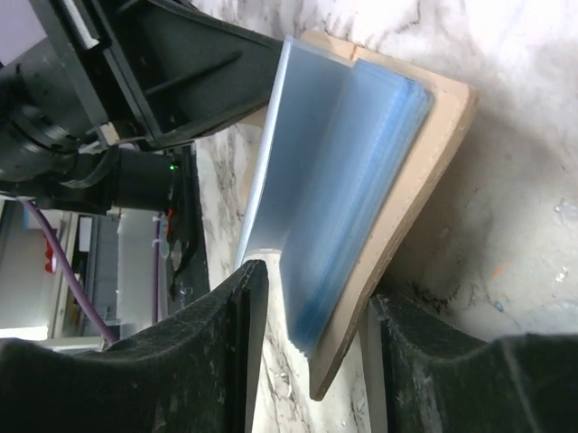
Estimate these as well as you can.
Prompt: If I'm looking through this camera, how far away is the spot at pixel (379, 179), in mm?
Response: 105 mm

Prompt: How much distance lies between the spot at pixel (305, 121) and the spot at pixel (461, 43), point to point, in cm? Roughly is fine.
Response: 6 cm

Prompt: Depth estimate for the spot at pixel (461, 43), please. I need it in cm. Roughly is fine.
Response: 12 cm

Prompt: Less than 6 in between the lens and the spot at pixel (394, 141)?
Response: yes

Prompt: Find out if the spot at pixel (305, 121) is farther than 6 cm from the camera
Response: yes

